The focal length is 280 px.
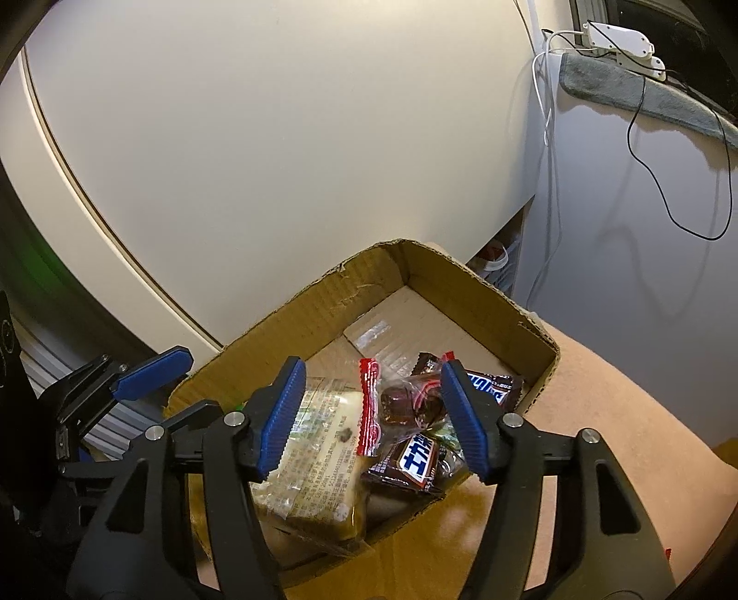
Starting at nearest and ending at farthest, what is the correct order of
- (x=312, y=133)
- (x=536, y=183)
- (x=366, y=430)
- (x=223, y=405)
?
(x=366, y=430), (x=312, y=133), (x=223, y=405), (x=536, y=183)

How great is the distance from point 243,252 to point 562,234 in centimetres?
63.0

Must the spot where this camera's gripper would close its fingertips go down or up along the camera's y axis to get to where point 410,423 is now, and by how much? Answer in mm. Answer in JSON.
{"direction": "down", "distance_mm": 34}

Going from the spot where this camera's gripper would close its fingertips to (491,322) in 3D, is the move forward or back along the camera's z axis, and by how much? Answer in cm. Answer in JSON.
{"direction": "forward", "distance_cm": 6.2}

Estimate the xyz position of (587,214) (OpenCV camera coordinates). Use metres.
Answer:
(0.443, -0.157, 0.443)

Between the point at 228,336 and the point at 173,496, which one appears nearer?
the point at 173,496

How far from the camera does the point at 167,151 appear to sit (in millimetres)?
130

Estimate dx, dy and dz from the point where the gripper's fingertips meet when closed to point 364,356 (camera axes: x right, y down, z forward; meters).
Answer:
(-0.007, 0.017, 0.103)

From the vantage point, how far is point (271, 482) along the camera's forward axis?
117 millimetres

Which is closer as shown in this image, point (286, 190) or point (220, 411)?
point (220, 411)

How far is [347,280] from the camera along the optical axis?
0.24 metres

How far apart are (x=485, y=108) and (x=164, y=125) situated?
35.9 cm

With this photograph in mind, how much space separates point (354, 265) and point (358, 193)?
7.1cm

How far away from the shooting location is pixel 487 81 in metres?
0.27

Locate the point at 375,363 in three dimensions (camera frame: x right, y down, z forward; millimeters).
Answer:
(2, 41, 157)

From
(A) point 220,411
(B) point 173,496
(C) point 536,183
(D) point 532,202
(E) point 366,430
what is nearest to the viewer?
(B) point 173,496

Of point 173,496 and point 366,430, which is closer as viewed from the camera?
point 173,496

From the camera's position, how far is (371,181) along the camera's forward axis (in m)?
0.25

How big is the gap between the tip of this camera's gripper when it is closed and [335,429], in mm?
53

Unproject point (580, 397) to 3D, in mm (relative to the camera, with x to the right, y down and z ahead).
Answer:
(159, 81, 162)

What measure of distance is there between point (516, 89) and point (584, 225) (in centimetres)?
32.2

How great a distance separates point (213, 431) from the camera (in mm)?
66

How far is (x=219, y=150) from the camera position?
155 mm

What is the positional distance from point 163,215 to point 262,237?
8.3 centimetres

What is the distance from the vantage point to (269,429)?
7.1 cm

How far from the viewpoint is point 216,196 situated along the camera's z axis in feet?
0.56

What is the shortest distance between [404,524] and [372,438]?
0.165ft
